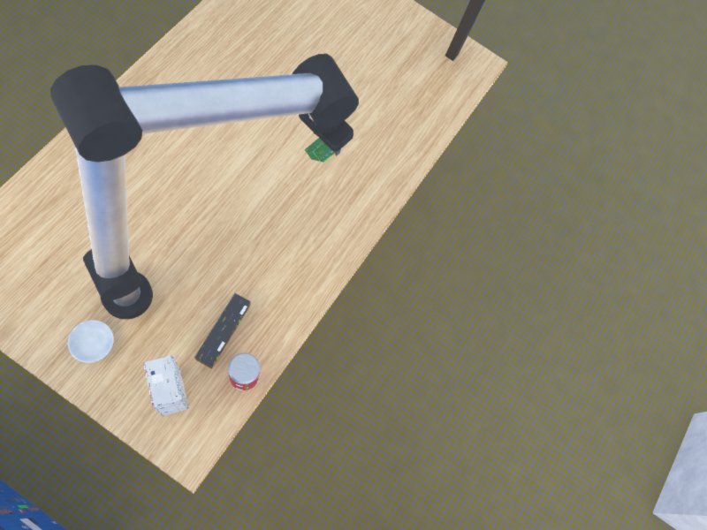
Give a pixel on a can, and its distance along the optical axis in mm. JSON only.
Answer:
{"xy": [244, 371], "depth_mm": 1461}

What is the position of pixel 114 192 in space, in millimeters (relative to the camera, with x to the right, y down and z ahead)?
(-400, -122, 1044)

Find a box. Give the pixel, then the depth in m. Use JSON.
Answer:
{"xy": [165, 385], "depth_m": 1.364}

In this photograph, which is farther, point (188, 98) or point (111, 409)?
point (111, 409)

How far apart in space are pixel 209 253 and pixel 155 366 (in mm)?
383

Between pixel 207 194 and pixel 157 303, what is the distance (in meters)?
0.330

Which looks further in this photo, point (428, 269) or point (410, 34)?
point (428, 269)

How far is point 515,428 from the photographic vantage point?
2.342 metres

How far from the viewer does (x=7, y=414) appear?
208.0 cm

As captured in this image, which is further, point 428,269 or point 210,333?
point 428,269

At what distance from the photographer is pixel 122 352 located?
60.55 inches

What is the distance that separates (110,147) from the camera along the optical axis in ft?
2.960

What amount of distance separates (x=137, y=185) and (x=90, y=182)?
70.8cm

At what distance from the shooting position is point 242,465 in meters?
2.144

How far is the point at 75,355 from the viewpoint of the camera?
1.500 meters

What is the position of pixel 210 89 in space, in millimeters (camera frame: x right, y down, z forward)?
(-225, -277, 986)

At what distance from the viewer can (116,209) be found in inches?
43.25

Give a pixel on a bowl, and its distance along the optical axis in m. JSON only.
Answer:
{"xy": [90, 341], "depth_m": 1.530}

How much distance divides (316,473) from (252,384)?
808 mm

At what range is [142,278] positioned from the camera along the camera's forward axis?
1.572 metres
